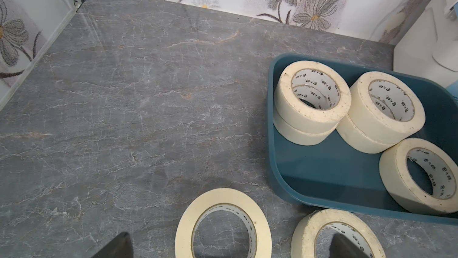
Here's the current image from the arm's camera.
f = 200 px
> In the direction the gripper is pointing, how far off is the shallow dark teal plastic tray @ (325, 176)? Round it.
20 centimeters
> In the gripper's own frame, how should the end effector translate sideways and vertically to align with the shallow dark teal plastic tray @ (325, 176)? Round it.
right 16 centimeters, then down 13 centimeters
